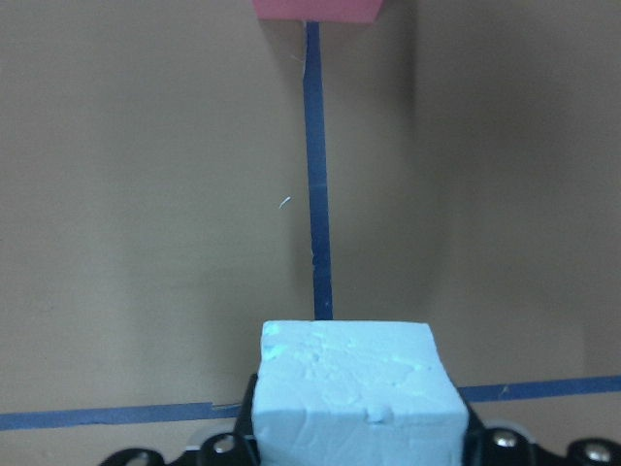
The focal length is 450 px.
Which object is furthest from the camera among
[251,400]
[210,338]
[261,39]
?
[210,338]

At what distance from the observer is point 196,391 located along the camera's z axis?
249 mm

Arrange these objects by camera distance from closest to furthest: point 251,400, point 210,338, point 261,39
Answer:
point 251,400 → point 261,39 → point 210,338

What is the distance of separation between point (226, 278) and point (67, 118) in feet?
0.373

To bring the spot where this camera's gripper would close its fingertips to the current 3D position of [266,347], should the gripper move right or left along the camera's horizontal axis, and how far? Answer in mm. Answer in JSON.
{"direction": "left", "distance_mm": 27}

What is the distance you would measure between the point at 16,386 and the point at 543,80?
0.326 m

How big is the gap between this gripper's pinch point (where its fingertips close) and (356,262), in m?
0.093

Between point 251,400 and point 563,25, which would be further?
point 563,25

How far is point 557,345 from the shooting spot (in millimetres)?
251

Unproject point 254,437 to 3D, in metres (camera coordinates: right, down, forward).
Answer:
(-0.015, 0.050, 0.112)

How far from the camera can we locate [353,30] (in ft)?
0.739

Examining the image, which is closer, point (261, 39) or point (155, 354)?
point (261, 39)

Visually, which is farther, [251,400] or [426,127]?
[426,127]

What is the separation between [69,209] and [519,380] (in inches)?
10.29

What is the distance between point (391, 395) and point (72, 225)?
19.1 centimetres

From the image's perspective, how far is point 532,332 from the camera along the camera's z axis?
0.249 m

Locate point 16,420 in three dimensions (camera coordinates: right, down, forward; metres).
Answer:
(-0.164, 0.103, 0.248)

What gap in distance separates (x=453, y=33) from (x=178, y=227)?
0.566 ft

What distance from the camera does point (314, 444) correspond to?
112 millimetres

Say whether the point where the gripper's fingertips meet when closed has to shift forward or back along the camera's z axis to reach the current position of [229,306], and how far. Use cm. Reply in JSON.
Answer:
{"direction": "forward", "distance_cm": 8.3}

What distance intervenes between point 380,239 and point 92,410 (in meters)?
0.184

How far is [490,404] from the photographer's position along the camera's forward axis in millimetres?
255

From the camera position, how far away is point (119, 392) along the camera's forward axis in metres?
0.248

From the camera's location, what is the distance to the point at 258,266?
0.241 m

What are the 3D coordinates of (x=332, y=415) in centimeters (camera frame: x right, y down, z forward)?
(0.5, 4.7, 11.6)

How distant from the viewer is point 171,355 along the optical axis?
24.6 cm

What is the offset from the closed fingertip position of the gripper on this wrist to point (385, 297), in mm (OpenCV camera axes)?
(27, -23, 85)
